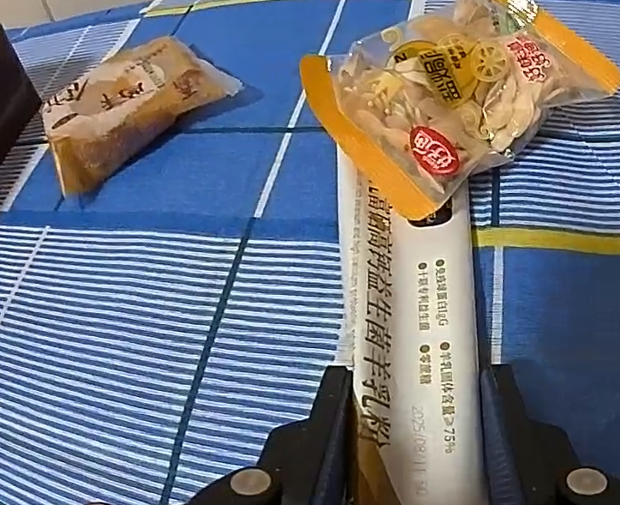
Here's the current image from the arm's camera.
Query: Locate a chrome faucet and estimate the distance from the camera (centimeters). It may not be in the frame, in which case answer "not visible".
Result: not visible
Query: Tell me how far into the scene the surface at column 64, row 203 sits, measured from the camera.
Result: 20.4 cm.
Query: Point to a brown snack packet. It may not be in the frame, in which case answer "not visible".
Result: column 128, row 113
Query: is the surface at column 472, row 500 more distant from the lens than the surface at column 475, row 177
(Y/N)
Result: N.
